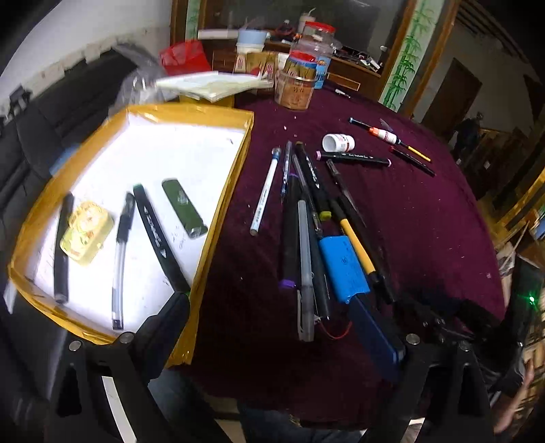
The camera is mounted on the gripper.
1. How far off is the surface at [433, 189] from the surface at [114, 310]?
About 57.0cm.
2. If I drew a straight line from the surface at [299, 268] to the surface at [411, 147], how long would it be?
About 51.7cm.
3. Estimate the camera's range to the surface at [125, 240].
About 16.7cm.
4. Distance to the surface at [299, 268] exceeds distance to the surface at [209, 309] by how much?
About 2.6cm.
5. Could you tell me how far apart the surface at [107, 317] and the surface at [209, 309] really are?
About 9.5cm.
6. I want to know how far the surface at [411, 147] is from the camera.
About 43.9cm.
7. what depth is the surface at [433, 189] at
About 35.4cm.
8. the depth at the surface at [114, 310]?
About 13.2cm.
